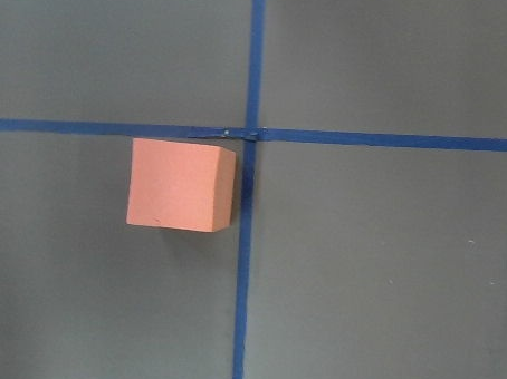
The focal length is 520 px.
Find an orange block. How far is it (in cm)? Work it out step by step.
Pixel: (181, 182)
Edge pixels: (177, 227), (185, 143)
Apparent span = √((185 − 177)² + (227 − 143)²) = 84 px
Real span ≈ 5.9 cm
Distance = focal length × real span / apparent span = 520 × 5.9 / 84 = 36.5 cm
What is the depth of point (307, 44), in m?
0.41
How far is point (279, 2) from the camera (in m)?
0.41
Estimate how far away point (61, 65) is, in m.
0.41
